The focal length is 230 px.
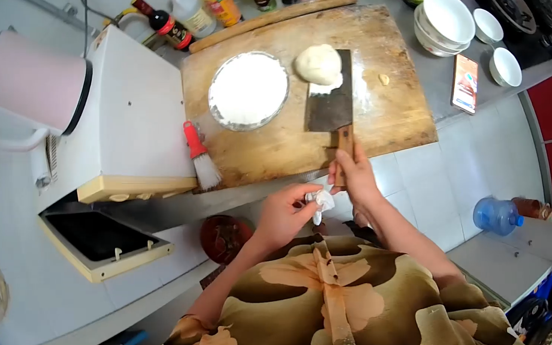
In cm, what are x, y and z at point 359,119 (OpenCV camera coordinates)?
(17.8, -11.4, 46.3)

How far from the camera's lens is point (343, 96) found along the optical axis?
45.4cm

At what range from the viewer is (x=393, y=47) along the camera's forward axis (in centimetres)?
44.6

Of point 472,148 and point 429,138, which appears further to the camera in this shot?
point 472,148

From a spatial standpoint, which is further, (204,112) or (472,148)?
(472,148)

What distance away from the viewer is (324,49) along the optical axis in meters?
0.427

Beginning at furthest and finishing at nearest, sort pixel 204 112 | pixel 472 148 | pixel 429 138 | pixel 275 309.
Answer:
pixel 472 148 → pixel 204 112 → pixel 429 138 → pixel 275 309

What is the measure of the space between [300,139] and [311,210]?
7.21 inches

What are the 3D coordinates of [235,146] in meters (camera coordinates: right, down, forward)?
(-0.094, -0.060, 0.529)

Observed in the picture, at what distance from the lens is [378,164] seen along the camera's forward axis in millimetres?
1192

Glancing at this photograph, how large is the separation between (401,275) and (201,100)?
56.1 cm

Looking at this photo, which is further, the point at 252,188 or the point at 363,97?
the point at 252,188

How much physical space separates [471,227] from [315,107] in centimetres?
145.1

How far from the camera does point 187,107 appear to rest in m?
0.571

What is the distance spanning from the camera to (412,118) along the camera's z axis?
1.439 feet

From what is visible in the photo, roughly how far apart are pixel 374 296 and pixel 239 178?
39.1 cm

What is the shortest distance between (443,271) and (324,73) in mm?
427

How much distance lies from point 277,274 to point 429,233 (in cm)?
127.6

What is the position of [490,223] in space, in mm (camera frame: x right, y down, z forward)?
(1393, 369, 996)

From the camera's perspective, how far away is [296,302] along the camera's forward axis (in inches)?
8.38

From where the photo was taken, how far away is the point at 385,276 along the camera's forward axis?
219 mm

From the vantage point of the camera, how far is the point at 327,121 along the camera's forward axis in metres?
0.449

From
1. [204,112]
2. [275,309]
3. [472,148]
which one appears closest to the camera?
[275,309]
